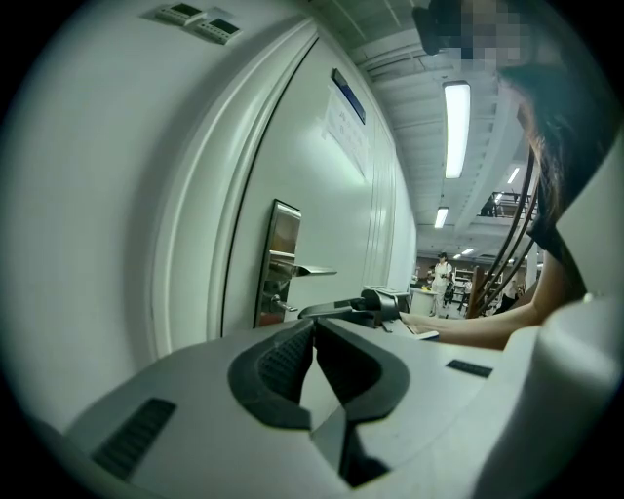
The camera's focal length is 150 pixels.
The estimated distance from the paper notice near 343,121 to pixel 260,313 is 67.5 centimetres.
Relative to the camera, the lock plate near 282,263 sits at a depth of 29.4 centimetres.
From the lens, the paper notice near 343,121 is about 45.0 centimetres away.
